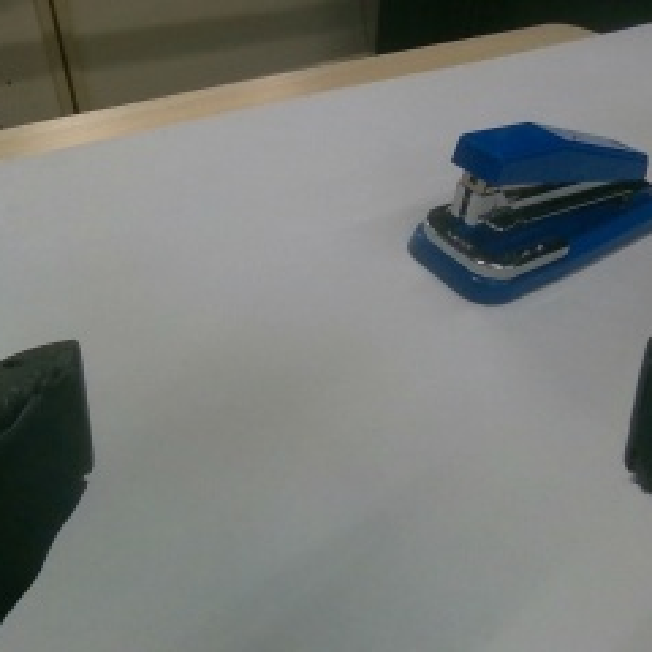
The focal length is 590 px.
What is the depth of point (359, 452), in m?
0.193
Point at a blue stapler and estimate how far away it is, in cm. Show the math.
Position in the image: (552, 199)
Endpoints: (411, 251), (636, 149)
Size in the image = sqrt((636 - 411)**2 + (251 - 149)**2) = 247 px
True size ~ 11.3 cm
Distance = focal length * true size / size in the image = 590 * 11.3 / 247 = 27.0 cm
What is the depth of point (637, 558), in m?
0.167
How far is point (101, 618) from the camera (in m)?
0.153
